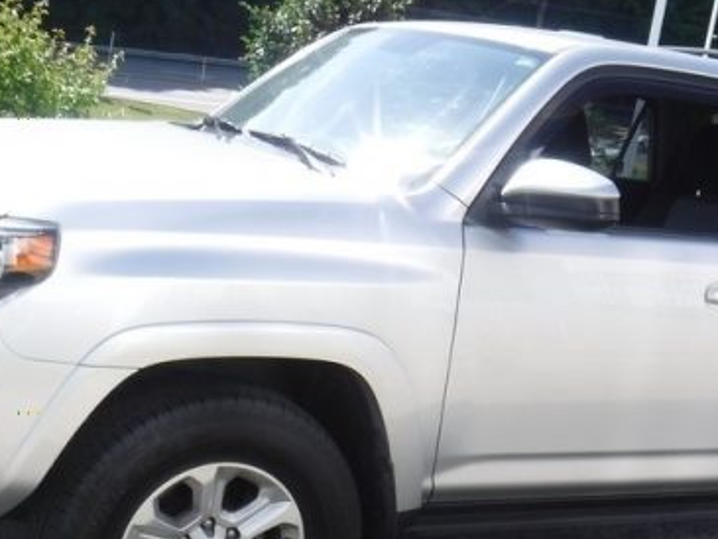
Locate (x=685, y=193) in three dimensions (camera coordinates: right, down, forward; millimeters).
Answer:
(1162, -269, 4877)

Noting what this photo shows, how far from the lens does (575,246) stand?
4.19m

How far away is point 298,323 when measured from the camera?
373cm

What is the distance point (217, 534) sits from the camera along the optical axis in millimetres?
3748

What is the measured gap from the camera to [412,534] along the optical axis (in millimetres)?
4052

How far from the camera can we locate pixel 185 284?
3.60 meters

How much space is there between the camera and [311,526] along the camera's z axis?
3.83 m

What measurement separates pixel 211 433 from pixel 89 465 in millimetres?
320

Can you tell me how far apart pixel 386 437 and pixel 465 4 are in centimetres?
7192

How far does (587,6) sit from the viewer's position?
77634mm

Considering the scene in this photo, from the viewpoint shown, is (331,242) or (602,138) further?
(602,138)

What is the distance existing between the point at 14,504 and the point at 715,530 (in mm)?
2316

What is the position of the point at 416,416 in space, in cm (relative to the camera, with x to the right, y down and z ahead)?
(17, 43, 399)

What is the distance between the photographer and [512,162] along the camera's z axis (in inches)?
164

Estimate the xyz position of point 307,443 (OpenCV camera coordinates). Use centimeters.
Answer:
(-14, 48, 376)

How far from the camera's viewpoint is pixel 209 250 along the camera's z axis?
12.0 ft

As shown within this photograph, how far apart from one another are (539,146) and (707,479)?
1307 mm

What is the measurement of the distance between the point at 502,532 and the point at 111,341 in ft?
4.62

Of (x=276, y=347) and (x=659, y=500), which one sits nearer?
(x=276, y=347)

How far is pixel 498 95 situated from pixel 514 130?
222mm

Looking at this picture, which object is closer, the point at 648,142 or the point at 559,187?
the point at 559,187
